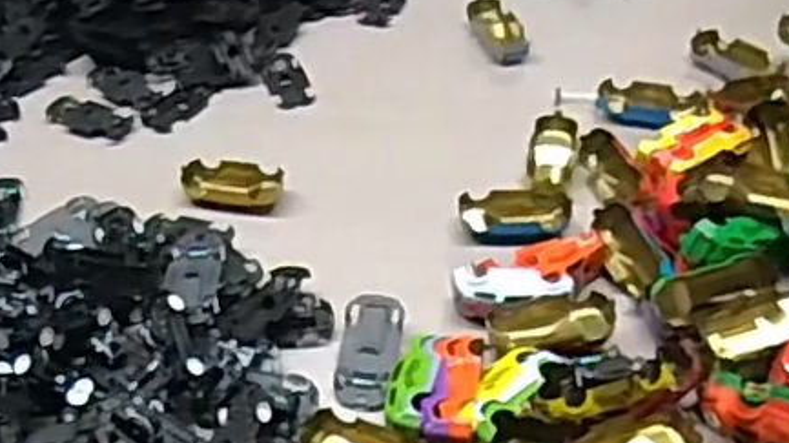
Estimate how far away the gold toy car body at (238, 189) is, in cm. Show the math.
Edges: (180, 179), (283, 191)
True span ~ 6.6 cm
Span in pixels = sqrt((283 - 180)**2 + (191 - 179)**2) = 104 px
Focal length ~ 1040 px
Distance from the camera = focal length * true span / span in pixels = 1040 * 6.6 / 104 = 66.0 cm
